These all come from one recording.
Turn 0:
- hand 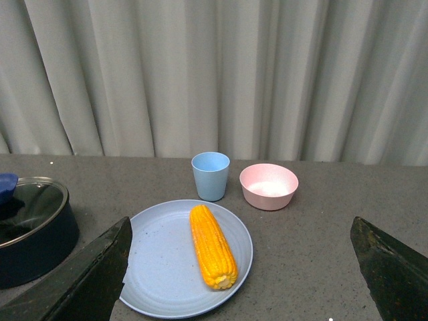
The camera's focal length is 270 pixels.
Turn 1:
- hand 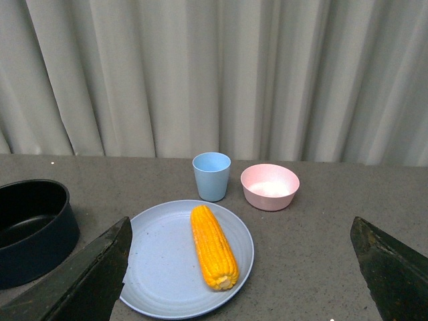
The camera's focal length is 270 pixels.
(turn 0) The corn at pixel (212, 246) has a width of 0.051 m.
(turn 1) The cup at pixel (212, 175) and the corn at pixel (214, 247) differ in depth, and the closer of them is the corn.
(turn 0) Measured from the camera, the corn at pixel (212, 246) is 0.391 m away.
